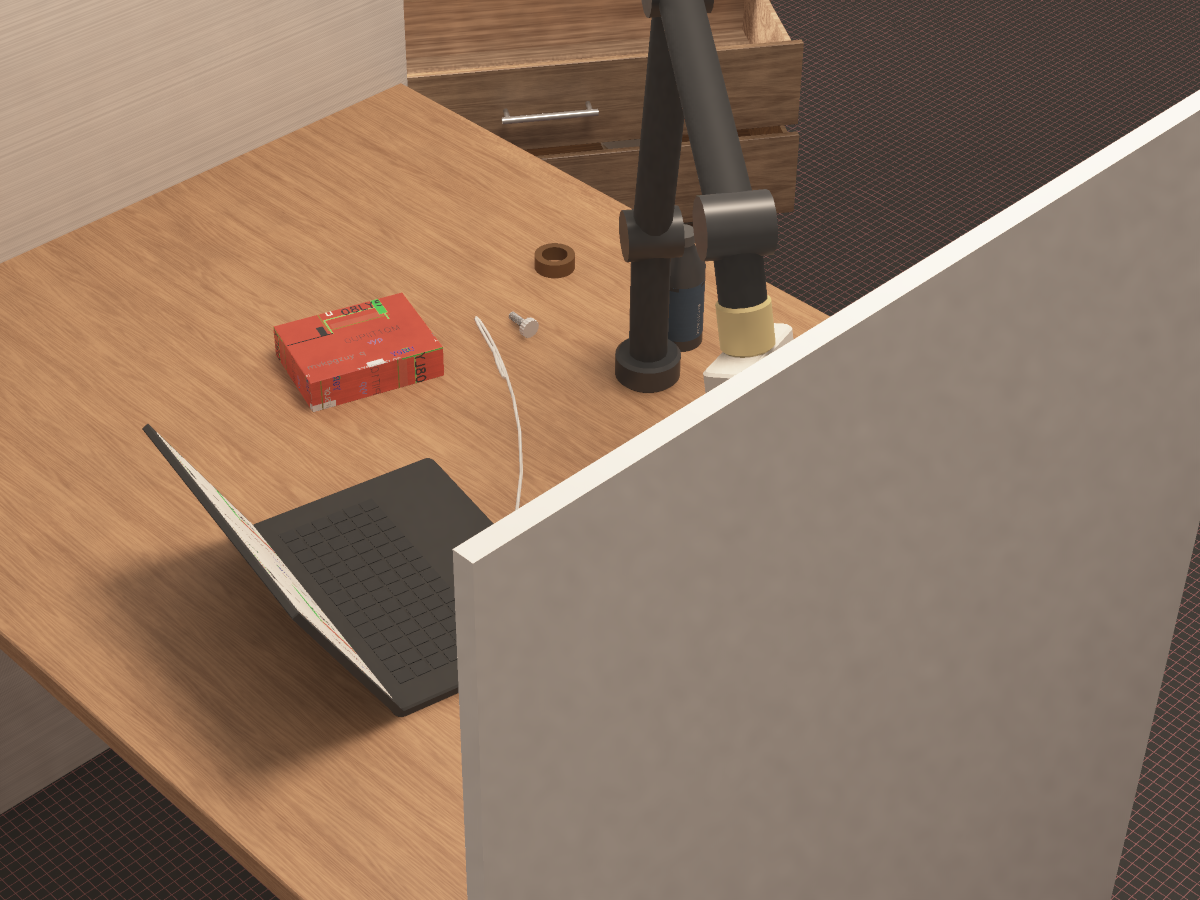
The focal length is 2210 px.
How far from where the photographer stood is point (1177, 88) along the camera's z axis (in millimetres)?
4902

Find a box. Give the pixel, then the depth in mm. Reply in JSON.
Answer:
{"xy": [358, 351], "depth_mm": 2534}

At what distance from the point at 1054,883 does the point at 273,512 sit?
1018 mm

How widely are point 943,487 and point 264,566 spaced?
627 millimetres

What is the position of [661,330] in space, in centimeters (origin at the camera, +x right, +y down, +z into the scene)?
(7.0, -13.6, 251.2)

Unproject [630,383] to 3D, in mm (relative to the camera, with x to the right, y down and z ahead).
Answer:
(35, -76, 2541)

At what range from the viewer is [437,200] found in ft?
9.405

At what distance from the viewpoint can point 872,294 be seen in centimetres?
170.7

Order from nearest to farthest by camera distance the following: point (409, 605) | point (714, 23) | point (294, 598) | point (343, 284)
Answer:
point (294, 598), point (409, 605), point (343, 284), point (714, 23)

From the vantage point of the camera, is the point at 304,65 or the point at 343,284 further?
the point at 304,65

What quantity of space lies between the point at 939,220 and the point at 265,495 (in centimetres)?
237.9

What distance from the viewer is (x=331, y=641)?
2.034m

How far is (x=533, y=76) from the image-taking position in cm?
336.7

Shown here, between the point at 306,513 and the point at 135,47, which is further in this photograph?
the point at 135,47

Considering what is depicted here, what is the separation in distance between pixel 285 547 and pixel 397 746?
305mm

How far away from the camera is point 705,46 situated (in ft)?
6.818

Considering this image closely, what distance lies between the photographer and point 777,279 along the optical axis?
429.7 cm

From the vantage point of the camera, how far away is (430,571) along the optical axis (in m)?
2.283
